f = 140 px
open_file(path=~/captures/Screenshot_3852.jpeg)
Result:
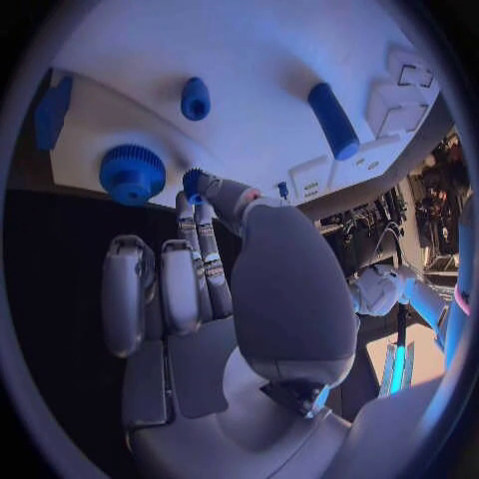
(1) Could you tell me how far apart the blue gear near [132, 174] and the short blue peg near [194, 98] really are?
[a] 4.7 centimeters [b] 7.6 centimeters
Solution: b
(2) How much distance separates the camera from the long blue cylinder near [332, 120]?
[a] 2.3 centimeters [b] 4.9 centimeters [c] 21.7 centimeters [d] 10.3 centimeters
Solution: b
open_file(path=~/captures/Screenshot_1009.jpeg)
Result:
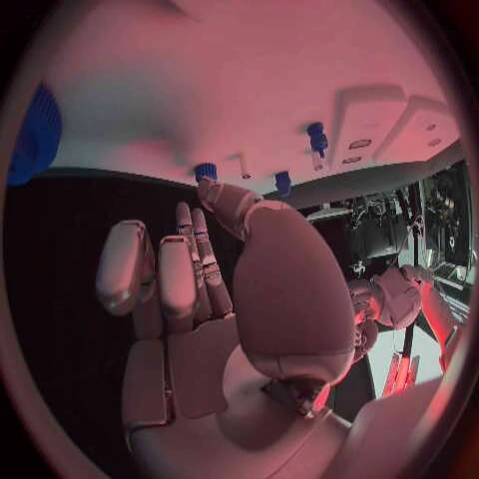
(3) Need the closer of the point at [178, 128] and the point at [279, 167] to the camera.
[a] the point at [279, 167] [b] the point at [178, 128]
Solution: b
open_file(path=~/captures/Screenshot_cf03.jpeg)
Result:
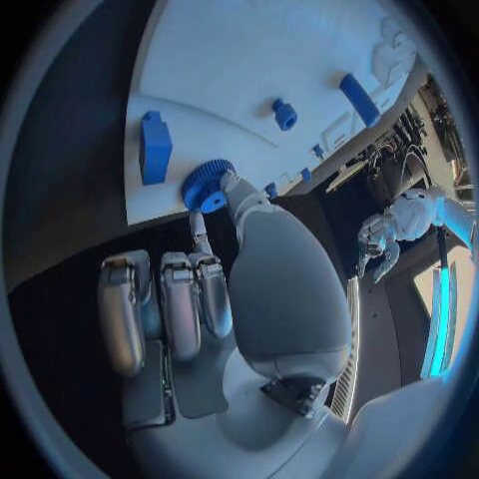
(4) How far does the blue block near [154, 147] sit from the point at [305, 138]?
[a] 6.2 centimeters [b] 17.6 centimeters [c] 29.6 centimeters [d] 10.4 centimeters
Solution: b
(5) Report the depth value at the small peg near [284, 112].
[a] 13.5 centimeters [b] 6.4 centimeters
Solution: b
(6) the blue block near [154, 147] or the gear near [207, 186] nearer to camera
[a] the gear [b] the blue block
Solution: b
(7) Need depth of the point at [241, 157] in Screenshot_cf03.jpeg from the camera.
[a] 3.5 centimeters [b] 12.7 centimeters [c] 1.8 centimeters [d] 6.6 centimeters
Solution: b
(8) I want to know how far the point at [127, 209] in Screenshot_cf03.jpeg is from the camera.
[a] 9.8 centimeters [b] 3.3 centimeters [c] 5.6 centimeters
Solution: a
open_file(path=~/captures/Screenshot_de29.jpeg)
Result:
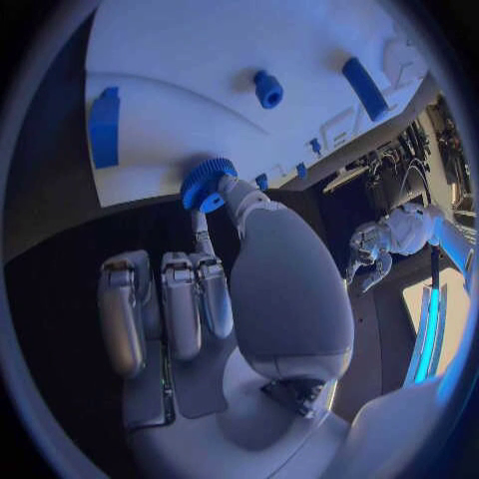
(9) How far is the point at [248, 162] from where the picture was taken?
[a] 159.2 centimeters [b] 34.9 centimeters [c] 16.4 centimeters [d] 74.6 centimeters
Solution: c
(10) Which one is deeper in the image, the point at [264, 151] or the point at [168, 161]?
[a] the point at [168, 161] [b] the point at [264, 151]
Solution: b
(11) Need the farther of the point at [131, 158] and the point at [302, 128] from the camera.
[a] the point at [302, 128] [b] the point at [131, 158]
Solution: a
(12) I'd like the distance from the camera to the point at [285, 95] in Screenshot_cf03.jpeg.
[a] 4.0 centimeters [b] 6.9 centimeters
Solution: b
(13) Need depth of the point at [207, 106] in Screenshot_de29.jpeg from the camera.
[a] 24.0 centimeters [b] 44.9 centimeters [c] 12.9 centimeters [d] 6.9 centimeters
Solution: d
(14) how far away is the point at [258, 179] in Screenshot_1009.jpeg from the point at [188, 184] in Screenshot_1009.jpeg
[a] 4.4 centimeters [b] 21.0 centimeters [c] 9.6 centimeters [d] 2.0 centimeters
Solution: c
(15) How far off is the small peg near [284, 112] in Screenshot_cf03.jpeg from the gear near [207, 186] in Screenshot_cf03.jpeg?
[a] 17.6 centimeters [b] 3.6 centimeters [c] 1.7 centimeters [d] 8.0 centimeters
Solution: d
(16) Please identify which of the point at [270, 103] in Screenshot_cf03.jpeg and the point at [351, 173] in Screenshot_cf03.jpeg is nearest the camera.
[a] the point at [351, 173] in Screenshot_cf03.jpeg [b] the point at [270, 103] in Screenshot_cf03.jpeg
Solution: b
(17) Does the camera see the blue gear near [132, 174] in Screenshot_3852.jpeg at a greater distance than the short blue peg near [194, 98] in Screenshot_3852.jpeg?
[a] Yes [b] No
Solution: a
